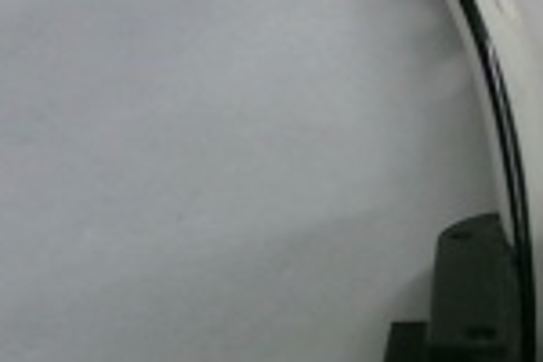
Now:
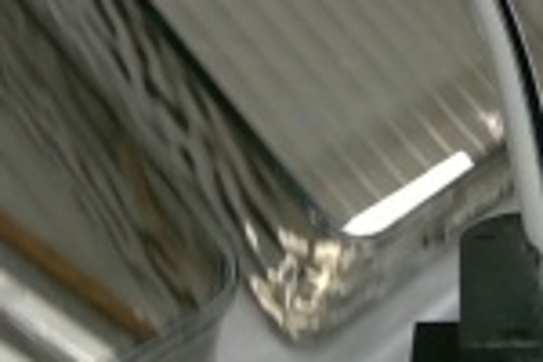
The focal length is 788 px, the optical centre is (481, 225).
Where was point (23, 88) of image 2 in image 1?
out of view
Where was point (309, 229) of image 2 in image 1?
out of view
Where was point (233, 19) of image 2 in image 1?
out of view
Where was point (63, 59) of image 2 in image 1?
out of view
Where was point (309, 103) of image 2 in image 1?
out of view
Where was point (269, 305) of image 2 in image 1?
out of view
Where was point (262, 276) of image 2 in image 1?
out of view
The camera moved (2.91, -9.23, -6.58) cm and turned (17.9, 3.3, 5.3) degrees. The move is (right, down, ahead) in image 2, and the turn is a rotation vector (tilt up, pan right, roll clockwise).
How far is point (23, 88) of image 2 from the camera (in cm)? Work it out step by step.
Same point in image 1: out of view, so can't triangulate
Depth by eye ≈ 21.6 cm
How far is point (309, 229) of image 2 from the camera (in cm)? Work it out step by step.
Same point in image 1: out of view, so can't triangulate
Depth by eye ≈ 15.3 cm
